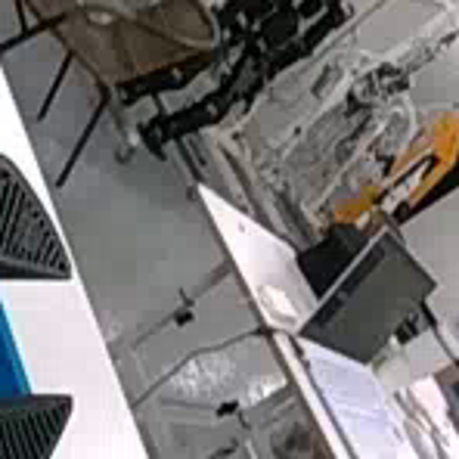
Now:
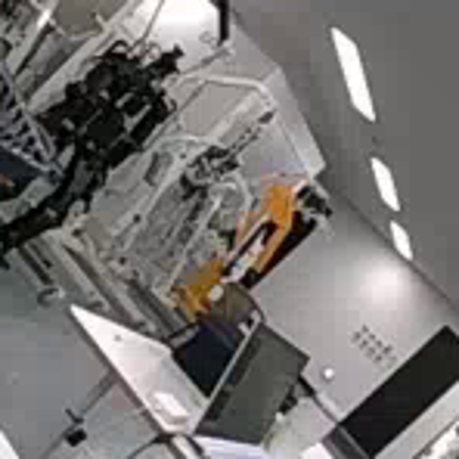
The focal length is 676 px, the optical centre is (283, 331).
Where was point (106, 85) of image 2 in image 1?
out of view
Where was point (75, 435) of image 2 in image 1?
[184, 316]
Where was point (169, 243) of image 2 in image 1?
[324, 159]
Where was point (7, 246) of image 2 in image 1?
[166, 137]
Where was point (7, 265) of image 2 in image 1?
[164, 156]
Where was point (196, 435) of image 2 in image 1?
[300, 337]
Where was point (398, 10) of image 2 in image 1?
out of view
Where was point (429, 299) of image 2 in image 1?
out of view
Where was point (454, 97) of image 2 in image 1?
out of view
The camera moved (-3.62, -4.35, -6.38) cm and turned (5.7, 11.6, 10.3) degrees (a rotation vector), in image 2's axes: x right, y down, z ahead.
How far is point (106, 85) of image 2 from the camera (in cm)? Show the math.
Same point in image 1: out of view, so can't triangulate
Depth ≈ 303.6 cm
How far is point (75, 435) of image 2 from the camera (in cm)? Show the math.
Same point in image 1: (184, 316)
Lens distortion: small
Corrected for the turn = (184, 316) rotated by (-5.7, -11.6, -10.3) degrees = (43, 416)
Parallax in x = 43 - 75 = -32 px
Pixels from centre = 43 - 283 = -240 px
Depth = (focal length · move right - pixels from centre · move ahead) / parallax = (676 · (-3.62) - (-240) · (-6.38)) / (-32) = (-2447.12 - 1531.2) / (-32) = -3978.32 / (-32) = 124.3 cm
